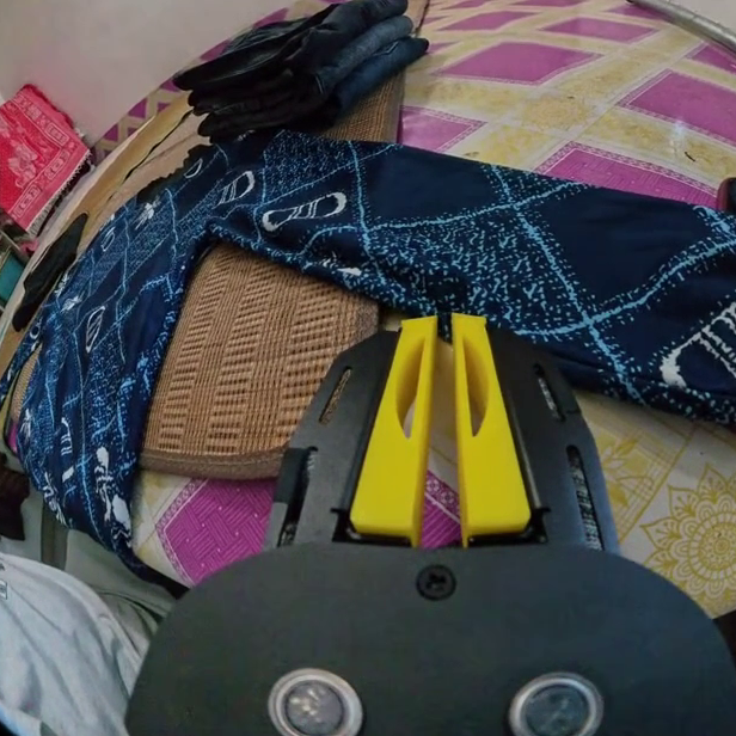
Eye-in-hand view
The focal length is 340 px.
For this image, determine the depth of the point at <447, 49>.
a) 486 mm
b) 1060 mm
a) 486 mm
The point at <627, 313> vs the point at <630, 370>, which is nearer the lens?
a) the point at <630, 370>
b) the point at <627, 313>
a) the point at <630, 370>
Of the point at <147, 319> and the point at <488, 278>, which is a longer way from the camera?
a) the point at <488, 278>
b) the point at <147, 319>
b) the point at <147, 319>
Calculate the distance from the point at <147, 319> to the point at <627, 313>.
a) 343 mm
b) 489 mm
b) 489 mm
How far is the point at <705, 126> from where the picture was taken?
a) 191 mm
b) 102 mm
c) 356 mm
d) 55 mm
a) 191 mm
